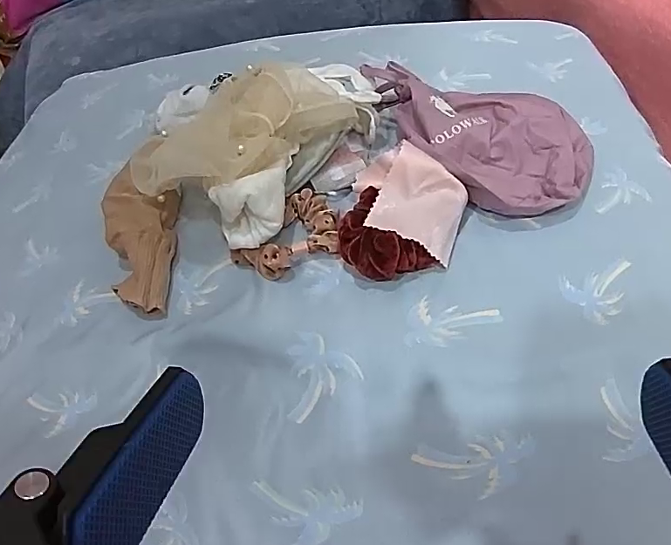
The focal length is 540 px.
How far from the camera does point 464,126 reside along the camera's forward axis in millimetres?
337

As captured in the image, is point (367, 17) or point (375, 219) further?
point (367, 17)

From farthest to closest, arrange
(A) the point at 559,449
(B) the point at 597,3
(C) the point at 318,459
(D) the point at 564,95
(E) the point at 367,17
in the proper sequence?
(E) the point at 367,17 → (B) the point at 597,3 → (D) the point at 564,95 → (C) the point at 318,459 → (A) the point at 559,449

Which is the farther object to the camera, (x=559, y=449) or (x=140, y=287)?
(x=140, y=287)

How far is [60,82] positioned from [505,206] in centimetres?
63.7

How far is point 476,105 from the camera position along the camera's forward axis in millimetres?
365

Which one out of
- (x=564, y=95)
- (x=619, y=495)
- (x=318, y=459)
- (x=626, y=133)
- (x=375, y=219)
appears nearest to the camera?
(x=619, y=495)

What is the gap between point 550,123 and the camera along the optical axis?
343 millimetres

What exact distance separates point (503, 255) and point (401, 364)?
0.098 metres

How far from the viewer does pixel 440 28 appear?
53.4cm

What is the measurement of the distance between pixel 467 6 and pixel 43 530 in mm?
939

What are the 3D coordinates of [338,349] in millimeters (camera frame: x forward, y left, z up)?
(300, -1, -43)

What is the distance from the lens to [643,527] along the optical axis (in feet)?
0.657

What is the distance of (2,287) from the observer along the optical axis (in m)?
0.387

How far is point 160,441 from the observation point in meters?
0.098

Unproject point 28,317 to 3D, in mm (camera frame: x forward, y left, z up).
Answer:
(360, 235, -40)

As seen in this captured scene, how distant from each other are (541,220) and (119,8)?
792 millimetres

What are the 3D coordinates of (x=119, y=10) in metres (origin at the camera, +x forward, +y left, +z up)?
(0.773, 0.381, 0.421)

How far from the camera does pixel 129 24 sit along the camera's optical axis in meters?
0.694

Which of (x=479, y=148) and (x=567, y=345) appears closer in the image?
(x=567, y=345)

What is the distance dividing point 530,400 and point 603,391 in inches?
1.57

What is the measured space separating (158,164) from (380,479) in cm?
23.6

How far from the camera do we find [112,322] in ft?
1.127
